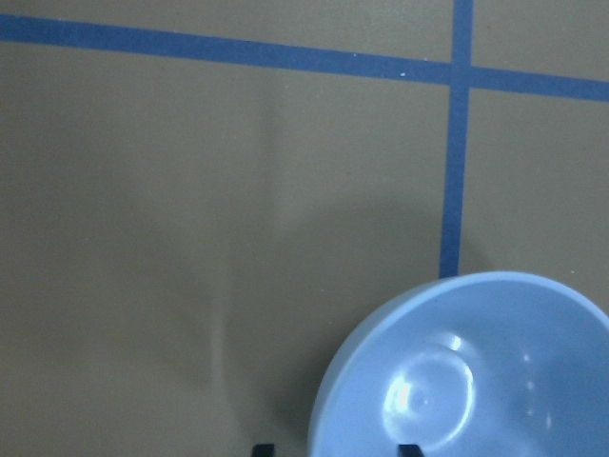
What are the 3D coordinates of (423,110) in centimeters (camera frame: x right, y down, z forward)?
(5.5, -5.5, 20.4)

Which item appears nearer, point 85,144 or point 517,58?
point 85,144

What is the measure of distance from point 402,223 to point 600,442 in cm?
12.0

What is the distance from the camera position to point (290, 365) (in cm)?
19.9

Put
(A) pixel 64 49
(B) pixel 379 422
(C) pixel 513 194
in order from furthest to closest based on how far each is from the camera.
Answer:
(C) pixel 513 194 → (B) pixel 379 422 → (A) pixel 64 49

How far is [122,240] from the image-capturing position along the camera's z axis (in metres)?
0.182

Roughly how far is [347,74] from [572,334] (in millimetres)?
146

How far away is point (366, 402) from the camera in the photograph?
193 mm

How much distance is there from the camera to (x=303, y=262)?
0.197 m

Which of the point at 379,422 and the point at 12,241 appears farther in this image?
the point at 379,422

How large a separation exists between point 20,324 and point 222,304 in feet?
0.262

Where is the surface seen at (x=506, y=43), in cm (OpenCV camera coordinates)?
(9.6, -8.9, 21.0)

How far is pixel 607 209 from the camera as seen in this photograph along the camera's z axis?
0.745 ft

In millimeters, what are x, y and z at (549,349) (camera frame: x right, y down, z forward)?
(105, 51, 189)

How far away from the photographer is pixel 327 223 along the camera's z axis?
7.82 inches

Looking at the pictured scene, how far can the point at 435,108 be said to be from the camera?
0.673ft

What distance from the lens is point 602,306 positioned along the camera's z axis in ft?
0.756

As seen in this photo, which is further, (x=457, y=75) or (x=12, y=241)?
(x=457, y=75)

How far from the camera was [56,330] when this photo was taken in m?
0.179

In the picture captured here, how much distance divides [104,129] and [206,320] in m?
0.089

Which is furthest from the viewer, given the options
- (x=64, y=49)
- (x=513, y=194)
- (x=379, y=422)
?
(x=513, y=194)

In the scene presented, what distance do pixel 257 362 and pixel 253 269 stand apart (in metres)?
0.041

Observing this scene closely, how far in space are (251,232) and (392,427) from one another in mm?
108
